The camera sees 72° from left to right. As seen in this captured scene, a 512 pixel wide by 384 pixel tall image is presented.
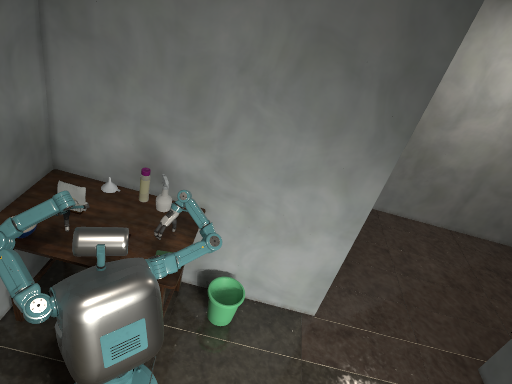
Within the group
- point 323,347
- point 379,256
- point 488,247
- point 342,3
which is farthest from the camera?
point 488,247

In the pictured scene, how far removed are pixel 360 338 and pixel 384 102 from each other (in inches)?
74.09

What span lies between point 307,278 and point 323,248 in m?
0.319

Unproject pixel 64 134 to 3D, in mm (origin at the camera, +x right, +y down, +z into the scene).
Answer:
(-1202, -361, 2202)

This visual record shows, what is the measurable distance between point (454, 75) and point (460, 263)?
205.2 cm

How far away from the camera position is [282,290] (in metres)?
2.735

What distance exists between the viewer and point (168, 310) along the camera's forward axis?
8.437 ft

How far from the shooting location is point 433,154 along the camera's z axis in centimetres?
399.4

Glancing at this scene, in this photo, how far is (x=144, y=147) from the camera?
7.179 ft

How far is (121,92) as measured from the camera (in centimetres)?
201.2

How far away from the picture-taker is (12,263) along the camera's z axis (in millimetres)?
1316

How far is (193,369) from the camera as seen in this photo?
2.266 meters

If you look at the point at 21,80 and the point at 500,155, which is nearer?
the point at 21,80

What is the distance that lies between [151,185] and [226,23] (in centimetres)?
113.1

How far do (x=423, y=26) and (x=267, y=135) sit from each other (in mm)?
943

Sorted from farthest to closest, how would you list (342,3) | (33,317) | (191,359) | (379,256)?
1. (379,256)
2. (191,359)
3. (342,3)
4. (33,317)

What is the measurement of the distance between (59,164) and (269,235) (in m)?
1.487

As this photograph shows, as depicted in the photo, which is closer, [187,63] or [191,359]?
[187,63]

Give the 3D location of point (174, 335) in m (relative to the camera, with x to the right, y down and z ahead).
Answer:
(-0.563, 0.992, 2.424)

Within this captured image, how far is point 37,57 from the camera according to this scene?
1.908m

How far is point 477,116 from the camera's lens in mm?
3714

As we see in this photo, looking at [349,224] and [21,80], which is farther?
[349,224]

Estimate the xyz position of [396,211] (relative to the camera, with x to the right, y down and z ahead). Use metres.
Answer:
(1.784, 0.248, 4.455)
